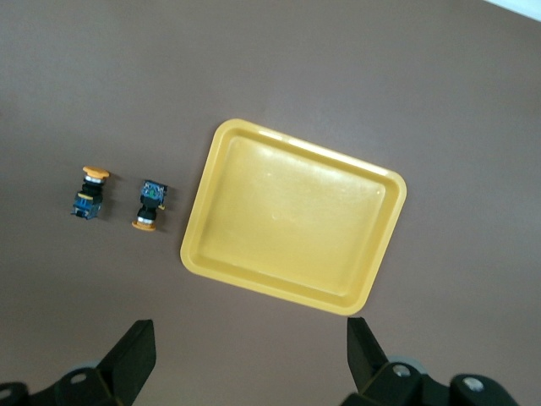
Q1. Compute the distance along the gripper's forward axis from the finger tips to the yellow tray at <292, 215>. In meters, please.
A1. 0.408 m

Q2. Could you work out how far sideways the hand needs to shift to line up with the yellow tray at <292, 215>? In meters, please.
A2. 0.050 m to the right

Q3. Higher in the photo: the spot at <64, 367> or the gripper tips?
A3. the gripper tips

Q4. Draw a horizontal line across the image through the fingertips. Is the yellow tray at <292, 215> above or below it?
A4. above

